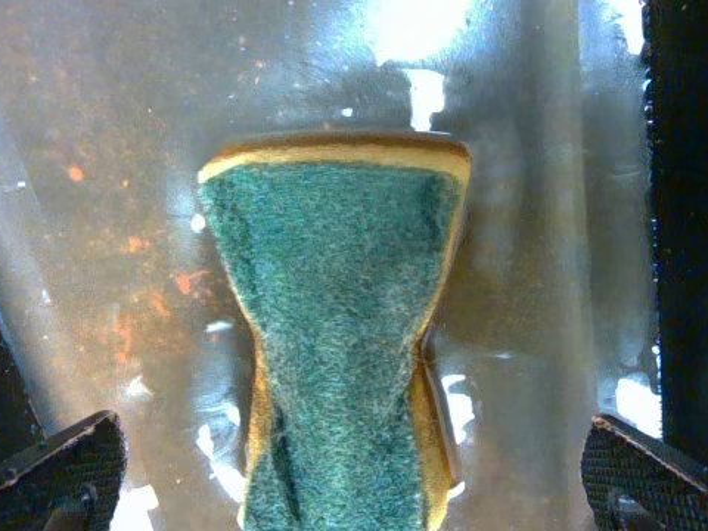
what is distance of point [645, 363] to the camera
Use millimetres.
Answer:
approximately 119 mm
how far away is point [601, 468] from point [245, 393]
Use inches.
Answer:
approximately 3.4 in
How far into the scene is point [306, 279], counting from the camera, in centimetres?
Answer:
approximately 9.6 cm
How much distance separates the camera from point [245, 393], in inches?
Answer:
approximately 5.2 in
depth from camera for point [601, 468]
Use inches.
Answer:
approximately 3.5 in
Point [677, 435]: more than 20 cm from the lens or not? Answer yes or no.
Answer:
no
